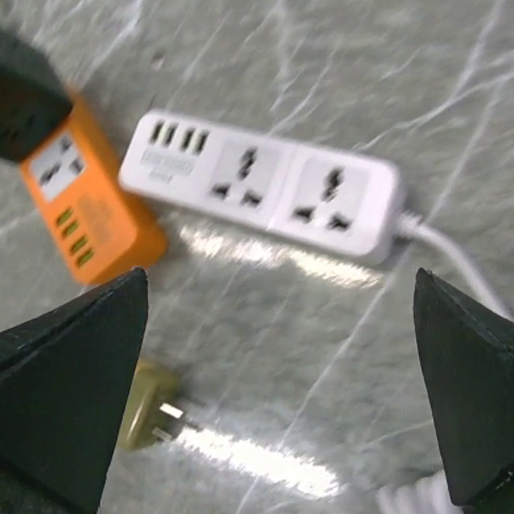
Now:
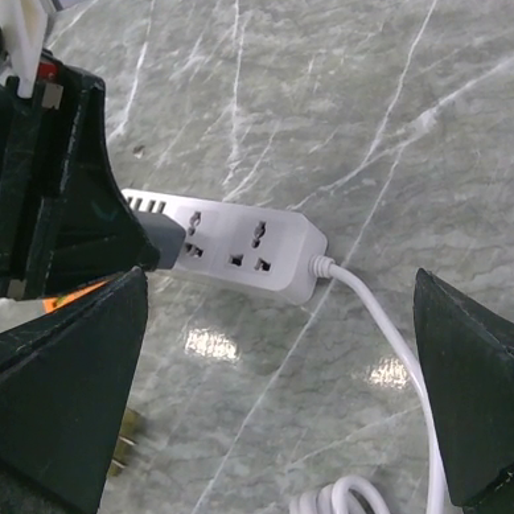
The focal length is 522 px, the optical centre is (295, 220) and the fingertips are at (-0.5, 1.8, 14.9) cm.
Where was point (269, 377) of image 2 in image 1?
[337, 347]
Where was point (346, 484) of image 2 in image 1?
[446, 481]
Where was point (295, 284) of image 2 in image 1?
[378, 247]
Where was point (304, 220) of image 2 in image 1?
[391, 170]
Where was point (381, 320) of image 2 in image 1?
[479, 289]
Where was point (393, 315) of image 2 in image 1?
[489, 285]
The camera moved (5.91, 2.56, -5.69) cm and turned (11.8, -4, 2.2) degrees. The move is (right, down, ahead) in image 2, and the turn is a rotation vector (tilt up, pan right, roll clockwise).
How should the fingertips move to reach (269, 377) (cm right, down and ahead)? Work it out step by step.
Match in image 1: (337, 347)
Lens distortion: small
Corrected for the turn = (337, 347) rotated by (-11.8, 4, -2.2) degrees = (386, 468)
Shift in x = 386 - 269 = 117 px
Pixels from centre = 386 - 295 = 91 px
Depth = (focal length × move right - pixels from centre × move ahead) / shift = (522 × 5.91 - 91 × (-5.69)) / 117 = (3085.02 - (-517.79)) / 117 = 3602.81 / 117 = 30.8 cm
Right of the camera = (x - centre x) × depth / focal length = (269 - 295) × 30.8 / 522 = -1.5 cm
Down from the camera = (y - centre y) × depth / focal length = (377 - 220) × 30.8 / 522 = 9.3 cm
From the fingertips = (right, down, depth) - fingertips = (-1.5, 9.3, 30.8) - (-0.5, 1.8, 14.9) = (-1.0, 7.5, 15.9) cm
Is that point where the fingertips would close? no
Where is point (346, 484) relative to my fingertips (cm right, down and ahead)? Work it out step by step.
Match in image 1: (446, 481)
Lens distortion: small
Corrected for the turn = (446, 481) rotated by (-11.8, 4, -2.2) degrees = (525, 635)
Shift in x = 525 - 346 = 179 px
Pixels from centre = 525 - 295 = 230 px
Depth = (focal length × move right - pixels from centre × move ahead) / shift = (522 × 5.91 - 230 × (-5.69)) / 179 = (3085.02 - (-1308.7)) / 179 = 4393.72 / 179 = 24.5 cm
Right of the camera ≈ 2.5 cm
Down from the camera ≈ 12.5 cm
From the fingertips = (right, down, depth) - fingertips = (2.5, 12.5, 24.5) - (-0.5, 1.8, 14.9) = (3.0, 10.7, 9.6) cm
Is that point where the fingertips would close? no
